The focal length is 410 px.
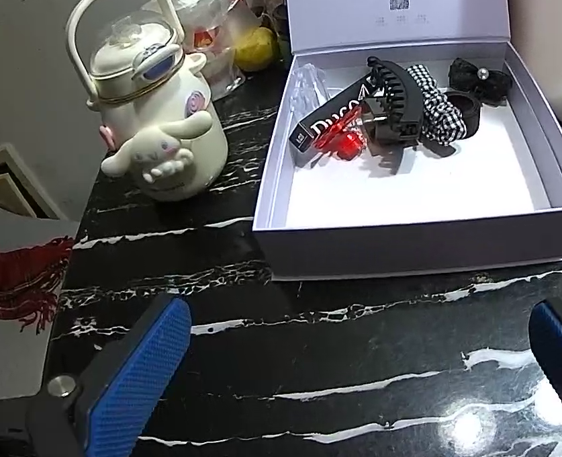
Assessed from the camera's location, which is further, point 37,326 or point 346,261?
point 37,326

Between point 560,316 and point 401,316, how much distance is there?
0.590 feet

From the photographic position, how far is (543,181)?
0.942ft

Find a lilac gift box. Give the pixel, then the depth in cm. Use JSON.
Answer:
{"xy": [417, 241], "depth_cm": 24.9}

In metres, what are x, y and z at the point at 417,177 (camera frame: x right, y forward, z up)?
(0.113, 0.328, 0.041)

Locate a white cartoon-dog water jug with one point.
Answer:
(156, 113)

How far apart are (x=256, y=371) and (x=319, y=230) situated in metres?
0.105

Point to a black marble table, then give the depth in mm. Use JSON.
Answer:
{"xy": [358, 396], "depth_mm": 238}

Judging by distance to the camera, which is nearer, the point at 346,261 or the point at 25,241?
the point at 346,261

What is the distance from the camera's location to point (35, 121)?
29.34 inches

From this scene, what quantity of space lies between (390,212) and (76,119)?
0.692 meters

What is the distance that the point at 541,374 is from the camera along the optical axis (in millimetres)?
209

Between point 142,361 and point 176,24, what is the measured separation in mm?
298

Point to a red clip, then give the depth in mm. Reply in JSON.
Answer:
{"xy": [341, 143], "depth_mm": 355}

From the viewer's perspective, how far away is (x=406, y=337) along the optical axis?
25.3cm

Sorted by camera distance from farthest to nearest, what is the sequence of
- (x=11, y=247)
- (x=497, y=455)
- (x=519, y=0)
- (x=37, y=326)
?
(x=11, y=247) > (x=37, y=326) > (x=519, y=0) > (x=497, y=455)

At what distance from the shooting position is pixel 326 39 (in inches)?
14.89

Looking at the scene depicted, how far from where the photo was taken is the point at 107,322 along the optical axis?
1.047 ft

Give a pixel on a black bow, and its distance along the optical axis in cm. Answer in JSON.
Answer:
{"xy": [479, 79], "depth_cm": 34.2}

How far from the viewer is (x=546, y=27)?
289 millimetres

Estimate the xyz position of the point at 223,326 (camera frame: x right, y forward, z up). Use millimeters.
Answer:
(-43, 294, -71)

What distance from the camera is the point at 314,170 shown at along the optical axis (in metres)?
0.361

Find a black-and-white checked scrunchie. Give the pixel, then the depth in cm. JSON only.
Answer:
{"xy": [436, 117], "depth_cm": 31.2}
